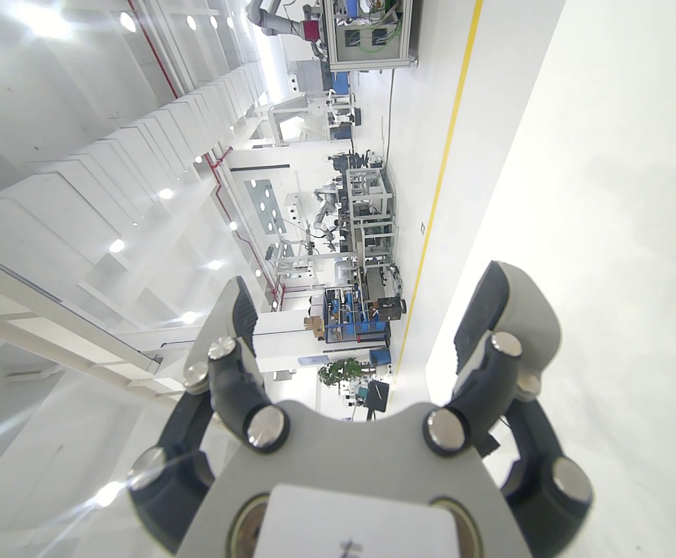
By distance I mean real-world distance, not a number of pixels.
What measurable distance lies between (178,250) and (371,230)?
3897 millimetres

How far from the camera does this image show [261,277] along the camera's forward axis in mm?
7157

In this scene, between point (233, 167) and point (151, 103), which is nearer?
point (151, 103)

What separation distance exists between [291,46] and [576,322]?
7.339 meters

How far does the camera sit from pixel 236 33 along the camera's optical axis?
5.354 m

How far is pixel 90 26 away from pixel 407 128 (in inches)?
173.54

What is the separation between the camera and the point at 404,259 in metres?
3.877

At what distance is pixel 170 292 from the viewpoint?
15.100 ft

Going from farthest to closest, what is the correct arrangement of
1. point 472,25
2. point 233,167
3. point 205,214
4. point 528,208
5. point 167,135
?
point 233,167, point 205,214, point 167,135, point 472,25, point 528,208

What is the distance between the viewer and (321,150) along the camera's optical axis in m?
6.123

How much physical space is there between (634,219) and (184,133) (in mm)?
5386

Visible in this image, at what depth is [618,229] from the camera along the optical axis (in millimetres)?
197

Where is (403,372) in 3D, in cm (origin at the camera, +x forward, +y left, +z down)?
(443.7, -85.0, 211.6)

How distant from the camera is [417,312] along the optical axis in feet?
10.922

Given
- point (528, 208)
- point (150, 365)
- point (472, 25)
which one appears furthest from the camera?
point (150, 365)

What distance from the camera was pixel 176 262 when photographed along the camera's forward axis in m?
4.723

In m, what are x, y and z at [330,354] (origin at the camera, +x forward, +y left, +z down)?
(5.567, 0.652, 2.212)

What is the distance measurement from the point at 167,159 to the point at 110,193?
99.1 centimetres

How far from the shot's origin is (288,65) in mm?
5542

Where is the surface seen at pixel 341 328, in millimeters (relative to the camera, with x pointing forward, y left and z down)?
(5290, 380, 1513)

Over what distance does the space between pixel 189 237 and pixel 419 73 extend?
5090 millimetres

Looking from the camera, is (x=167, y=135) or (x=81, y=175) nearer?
(x=81, y=175)

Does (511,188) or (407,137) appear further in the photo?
(407,137)
